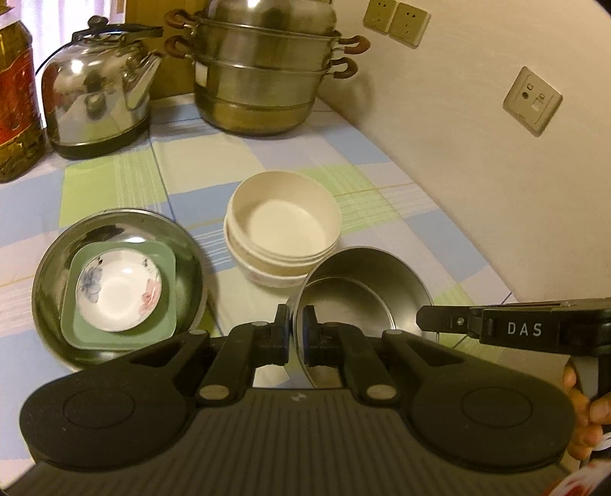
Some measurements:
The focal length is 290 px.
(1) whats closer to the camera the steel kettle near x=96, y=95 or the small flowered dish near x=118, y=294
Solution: the small flowered dish
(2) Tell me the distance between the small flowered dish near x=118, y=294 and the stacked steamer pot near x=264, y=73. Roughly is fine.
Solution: 16 inches
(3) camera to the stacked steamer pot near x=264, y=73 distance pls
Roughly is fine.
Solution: 16 inches
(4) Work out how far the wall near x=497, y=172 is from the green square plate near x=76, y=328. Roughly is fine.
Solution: 26 inches
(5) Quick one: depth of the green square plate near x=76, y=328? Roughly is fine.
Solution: 9 inches
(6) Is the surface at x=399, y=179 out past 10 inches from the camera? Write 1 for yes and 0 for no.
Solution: 1
